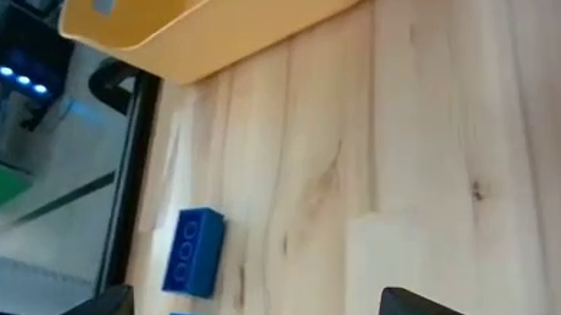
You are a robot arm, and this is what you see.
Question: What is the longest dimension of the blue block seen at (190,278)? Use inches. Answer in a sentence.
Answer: Judging from the image, the blue block seen at (190,278) is about 2.5 in long.

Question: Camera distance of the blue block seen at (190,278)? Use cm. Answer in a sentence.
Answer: Along the camera's viewing axis, the blue block seen at (190,278) is 33.1 cm out.

